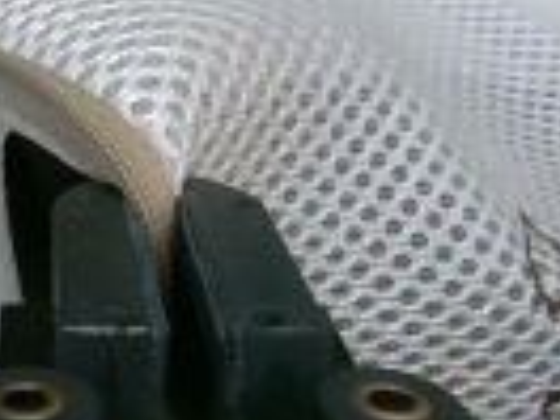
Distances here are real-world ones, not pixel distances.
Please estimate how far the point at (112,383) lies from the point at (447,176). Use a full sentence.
The segment joining the point at (112,383) and the point at (447,176) has a length of 3.6 inches.
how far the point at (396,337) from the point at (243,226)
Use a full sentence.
A straight line from the point at (396,337) to the point at (243,226) would be 2.2 inches long.
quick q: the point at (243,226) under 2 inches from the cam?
No
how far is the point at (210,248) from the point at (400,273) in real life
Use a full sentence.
Measured in 3D, the distance from the point at (400,273) to the point at (210,248) is 2.4 inches.
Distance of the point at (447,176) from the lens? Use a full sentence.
From the lens, the point at (447,176) is about 6.2 inches away.
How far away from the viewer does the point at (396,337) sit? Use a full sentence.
The photo places the point at (396,337) at a depth of 5.8 inches.
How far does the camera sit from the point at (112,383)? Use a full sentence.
From where the picture was taken, the point at (112,383) is about 3.1 inches away.
